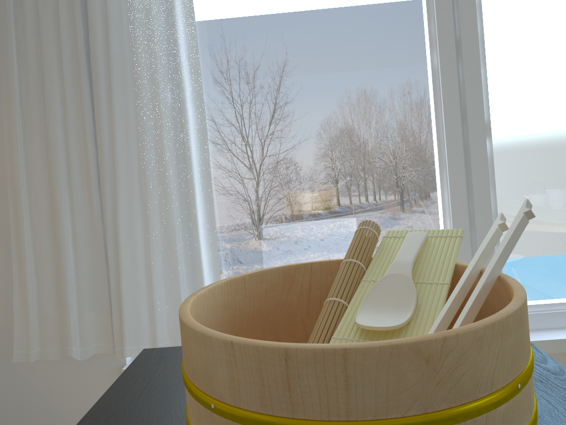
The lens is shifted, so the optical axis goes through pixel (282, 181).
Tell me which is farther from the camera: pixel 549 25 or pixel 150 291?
pixel 549 25

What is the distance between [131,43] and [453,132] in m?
1.24

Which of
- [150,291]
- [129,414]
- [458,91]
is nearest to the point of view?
[129,414]

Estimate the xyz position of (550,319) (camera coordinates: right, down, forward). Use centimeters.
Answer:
(102, 53, 187)

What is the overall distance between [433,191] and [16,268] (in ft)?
5.24

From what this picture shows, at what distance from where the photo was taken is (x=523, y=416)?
1.42ft

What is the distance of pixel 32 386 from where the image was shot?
6.20 feet

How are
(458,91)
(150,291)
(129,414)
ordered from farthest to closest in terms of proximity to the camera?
(458,91) → (150,291) → (129,414)

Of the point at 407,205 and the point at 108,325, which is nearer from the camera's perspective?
the point at 108,325

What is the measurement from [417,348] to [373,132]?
1.59 m

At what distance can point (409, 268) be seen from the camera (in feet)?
2.07

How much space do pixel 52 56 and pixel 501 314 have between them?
180 centimetres

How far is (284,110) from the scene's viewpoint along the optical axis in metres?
1.92

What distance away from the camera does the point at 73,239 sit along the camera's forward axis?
1786 millimetres

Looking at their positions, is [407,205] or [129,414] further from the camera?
[407,205]

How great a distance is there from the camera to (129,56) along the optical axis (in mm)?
1770

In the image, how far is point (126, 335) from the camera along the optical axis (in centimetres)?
171

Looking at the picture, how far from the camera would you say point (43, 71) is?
178cm

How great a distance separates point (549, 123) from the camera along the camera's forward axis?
6.18ft

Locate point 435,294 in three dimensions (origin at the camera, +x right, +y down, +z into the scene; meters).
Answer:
(0.18, 0.14, 0.59)

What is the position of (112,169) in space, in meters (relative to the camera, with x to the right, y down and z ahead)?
(-0.61, -0.04, 1.76)

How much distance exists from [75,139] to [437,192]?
1.38 m

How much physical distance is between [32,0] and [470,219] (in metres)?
1.85
